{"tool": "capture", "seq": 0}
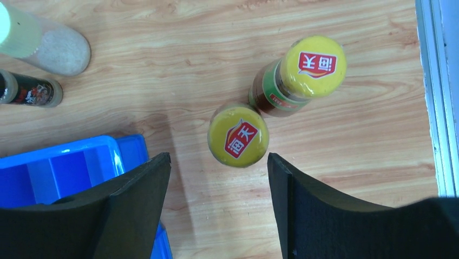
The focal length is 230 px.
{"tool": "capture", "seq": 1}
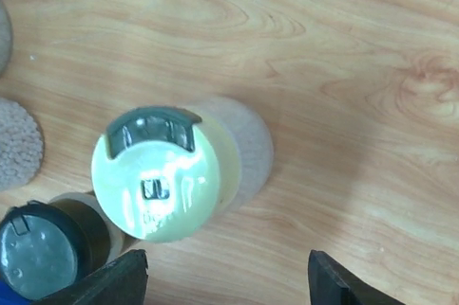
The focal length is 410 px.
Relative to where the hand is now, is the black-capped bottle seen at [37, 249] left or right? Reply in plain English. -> Relative to the gripper, the black-capped bottle seen at [37, 249] is on the left.
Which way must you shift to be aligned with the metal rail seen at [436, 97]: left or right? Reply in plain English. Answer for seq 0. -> The metal rail seen at [436, 97] is positioned to the gripper's right.
